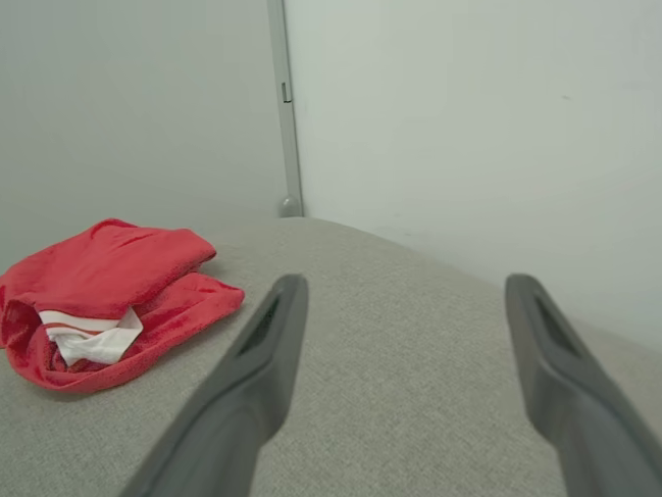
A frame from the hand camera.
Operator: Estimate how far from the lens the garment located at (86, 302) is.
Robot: 38 cm
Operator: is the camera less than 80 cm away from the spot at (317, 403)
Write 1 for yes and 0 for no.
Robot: 1
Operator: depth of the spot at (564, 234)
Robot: 59 cm
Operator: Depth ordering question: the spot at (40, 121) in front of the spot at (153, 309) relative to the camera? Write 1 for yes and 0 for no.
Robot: 0
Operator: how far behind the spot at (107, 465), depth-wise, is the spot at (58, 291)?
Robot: 10 cm
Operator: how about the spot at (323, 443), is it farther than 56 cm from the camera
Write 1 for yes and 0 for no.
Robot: 0
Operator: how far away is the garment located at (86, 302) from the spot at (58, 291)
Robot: 3 cm
